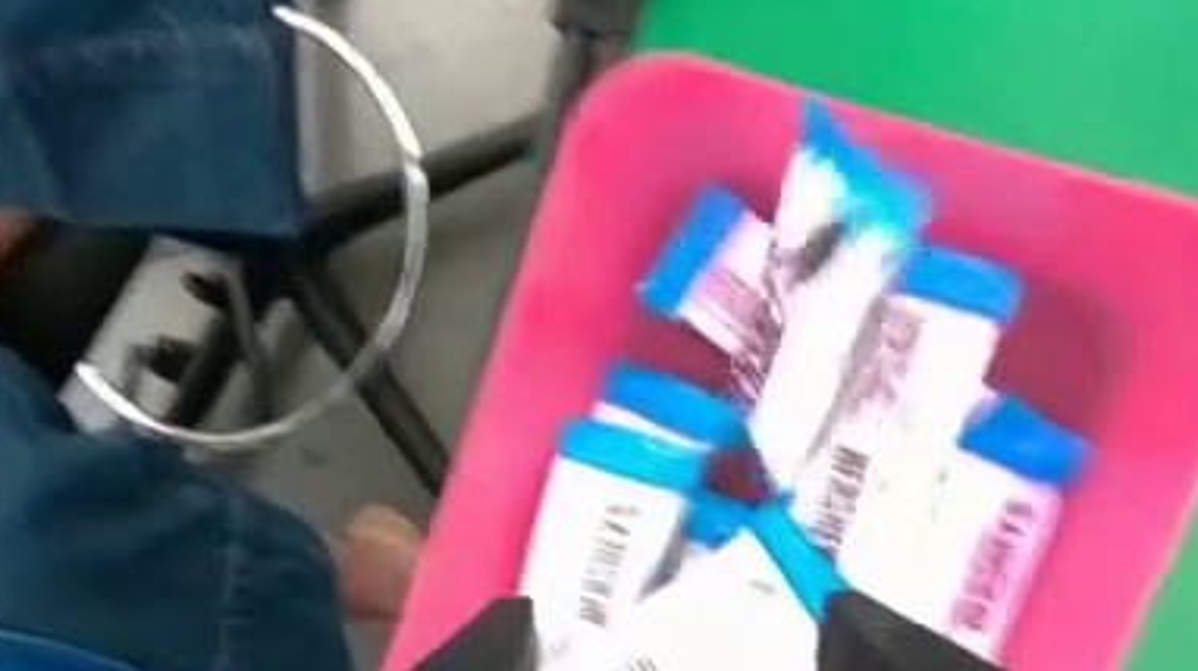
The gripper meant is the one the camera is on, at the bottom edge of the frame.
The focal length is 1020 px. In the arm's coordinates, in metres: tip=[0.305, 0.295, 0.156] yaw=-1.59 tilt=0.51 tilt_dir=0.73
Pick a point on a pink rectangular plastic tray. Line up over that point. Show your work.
Pink rectangular plastic tray: at (1177, 437)
Spot straight below the gripper: (827, 566)
Error right in the image ≈ 0.066 m
Error up in the image ≈ 0.026 m
Image right, in the arm's axes = (cos(yaw), sin(yaw)) = (cos(-1.59), sin(-1.59)) = (-0.019, -1.000)
Image up, in the arm's axes = (-sin(yaw), cos(yaw)) = (1.000, -0.019)
Move = error right × image right + error up × image up = 0.066 × (-0.019, -1.000) + 0.026 × (1.000, -0.019) = (0.025, -0.066) m
Goal = tip + move = (0.305, 0.295) + (0.025, -0.066) = (0.330, 0.229) m
Distance to move = √(0.025² + (-0.066)²) = 0.071 m
Already lined up (within 0.02 m)? 0.071 ≥ 0.02, so no
